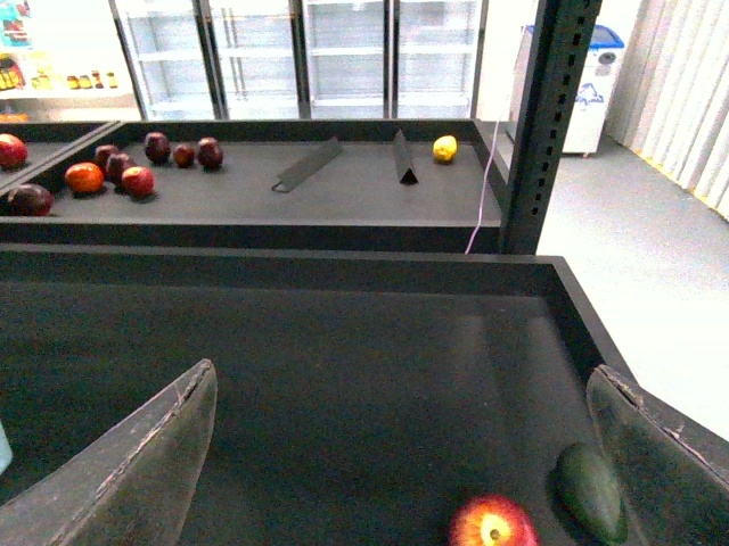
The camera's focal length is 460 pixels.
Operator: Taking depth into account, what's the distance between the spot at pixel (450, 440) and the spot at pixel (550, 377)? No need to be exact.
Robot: The direct distance between the spot at pixel (450, 440) and the spot at pixel (550, 377) works out to 19 centimetres.
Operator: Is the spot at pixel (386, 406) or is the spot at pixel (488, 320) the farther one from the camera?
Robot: Between the spot at pixel (386, 406) and the spot at pixel (488, 320), the more distant from the lens is the spot at pixel (488, 320).
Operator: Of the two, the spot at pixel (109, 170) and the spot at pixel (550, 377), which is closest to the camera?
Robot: When the spot at pixel (109, 170) and the spot at pixel (550, 377) are compared by distance to the camera, the closer is the spot at pixel (550, 377).
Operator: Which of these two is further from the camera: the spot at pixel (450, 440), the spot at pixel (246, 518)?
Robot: Depth comparison of the spot at pixel (450, 440) and the spot at pixel (246, 518): the farther is the spot at pixel (450, 440).
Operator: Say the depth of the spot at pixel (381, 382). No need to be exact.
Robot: The estimated depth of the spot at pixel (381, 382) from the camera is 63 centimetres.
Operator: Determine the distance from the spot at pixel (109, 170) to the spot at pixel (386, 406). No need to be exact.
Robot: From the spot at pixel (109, 170) to the spot at pixel (386, 406) it is 103 centimetres.
